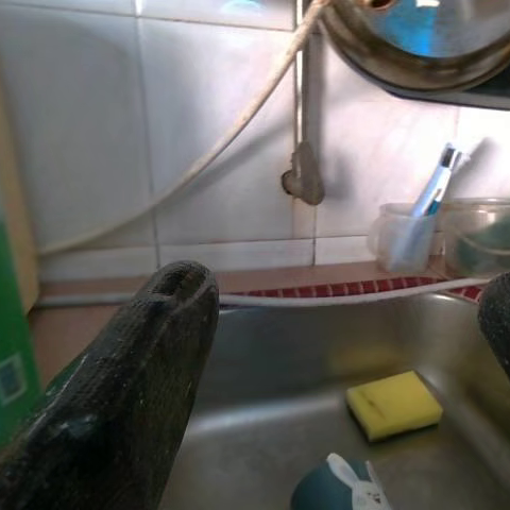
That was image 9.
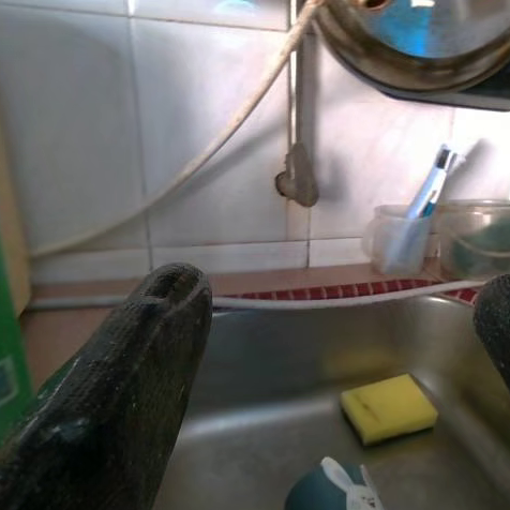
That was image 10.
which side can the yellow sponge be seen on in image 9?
Right

